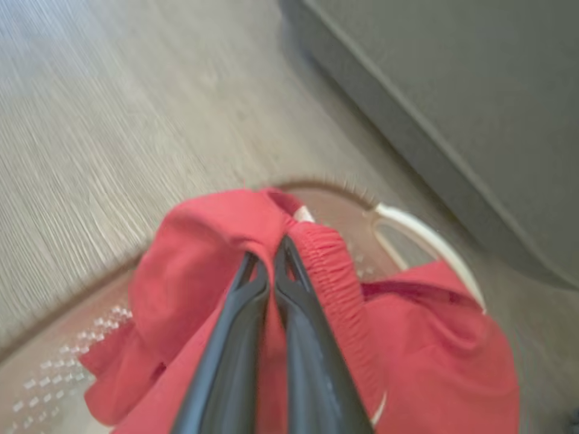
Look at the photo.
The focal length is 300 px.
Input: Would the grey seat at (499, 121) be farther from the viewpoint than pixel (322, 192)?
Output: yes
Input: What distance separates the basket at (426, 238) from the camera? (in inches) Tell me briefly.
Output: About 7.5 inches from the camera.
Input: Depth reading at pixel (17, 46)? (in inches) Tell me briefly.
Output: The camera is 13.5 inches from pixel (17, 46).
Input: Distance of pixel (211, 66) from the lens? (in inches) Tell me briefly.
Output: It's 16.0 inches away.
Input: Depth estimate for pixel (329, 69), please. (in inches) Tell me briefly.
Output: About 14.9 inches.
